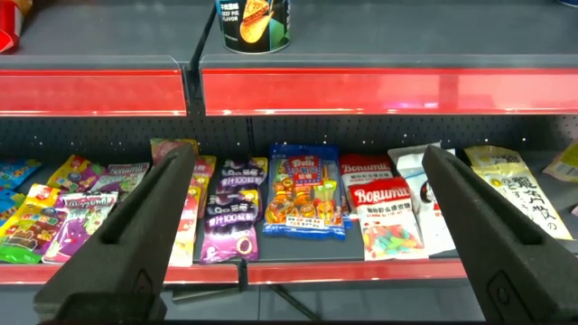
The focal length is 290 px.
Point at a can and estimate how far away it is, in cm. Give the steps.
Position in the image: (254, 19)
Edge pixels: (220, 26), (289, 26)
Span in pixels = 289 − 220 = 69 px
Actual span ≈ 6.1 cm
Distance = focal length × actual span ÷ span in pixels = 290 × 6.1 ÷ 69 = 25.6 cm
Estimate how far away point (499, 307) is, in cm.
8.6
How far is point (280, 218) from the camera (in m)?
0.575
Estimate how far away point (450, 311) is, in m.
0.895
